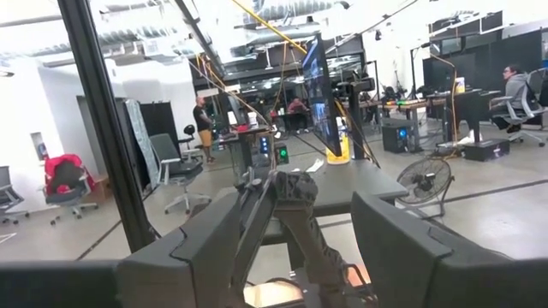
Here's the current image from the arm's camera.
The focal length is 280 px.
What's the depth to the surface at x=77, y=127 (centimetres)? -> 543 cm or so.
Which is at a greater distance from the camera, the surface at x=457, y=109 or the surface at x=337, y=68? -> That's the surface at x=337, y=68.
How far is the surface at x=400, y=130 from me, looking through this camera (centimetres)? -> Approximately 497 cm.
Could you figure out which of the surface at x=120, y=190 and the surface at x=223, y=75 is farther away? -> The surface at x=223, y=75 is the farther one.
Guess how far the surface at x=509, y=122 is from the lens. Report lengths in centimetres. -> Its depth is about 420 cm.
